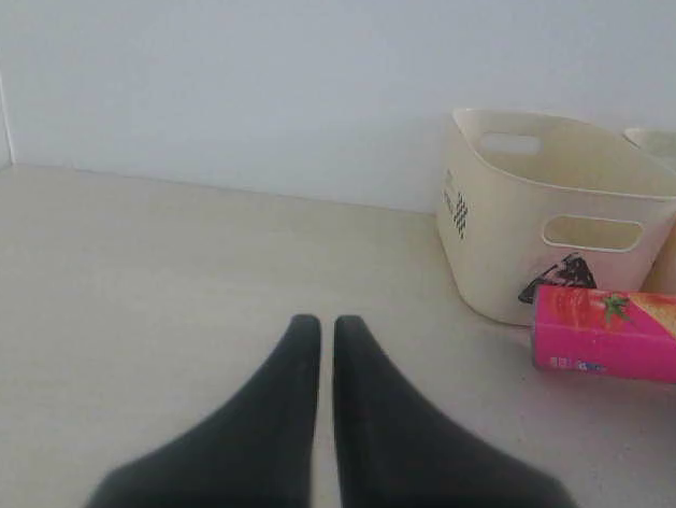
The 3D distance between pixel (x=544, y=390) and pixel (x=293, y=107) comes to 38.3 cm.
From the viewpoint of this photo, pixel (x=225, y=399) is 35.8 cm away.
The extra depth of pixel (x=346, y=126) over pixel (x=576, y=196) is 23.9 cm.
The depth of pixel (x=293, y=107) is 58.8 cm.
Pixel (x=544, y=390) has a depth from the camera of 39.3 cm.
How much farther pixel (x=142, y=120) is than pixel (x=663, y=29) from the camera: 8.8 cm.
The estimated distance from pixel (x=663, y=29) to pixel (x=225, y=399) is 53.5 cm.
